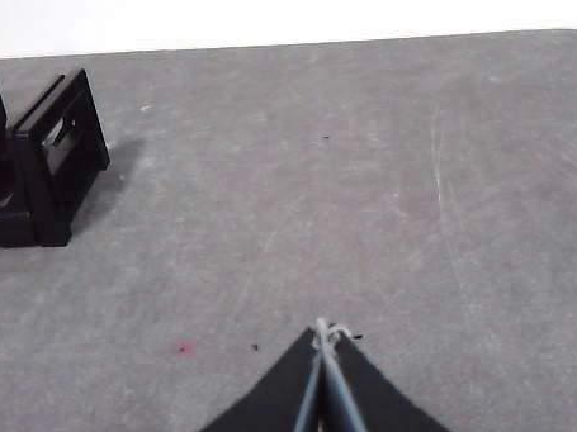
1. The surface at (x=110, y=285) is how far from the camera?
That's 33.6 cm.
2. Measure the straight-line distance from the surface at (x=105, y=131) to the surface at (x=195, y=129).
Approximately 8.1 cm.
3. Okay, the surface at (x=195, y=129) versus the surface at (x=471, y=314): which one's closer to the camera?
Should be the surface at (x=471, y=314).
